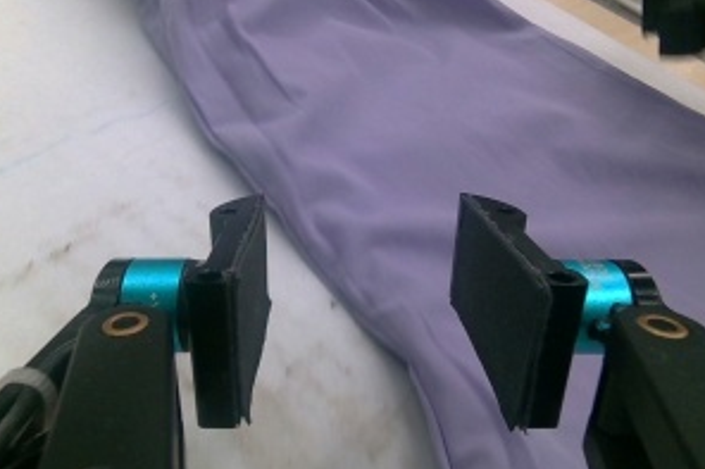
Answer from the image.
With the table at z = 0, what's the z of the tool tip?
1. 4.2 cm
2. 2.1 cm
1

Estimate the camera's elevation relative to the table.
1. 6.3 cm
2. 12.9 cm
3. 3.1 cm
2

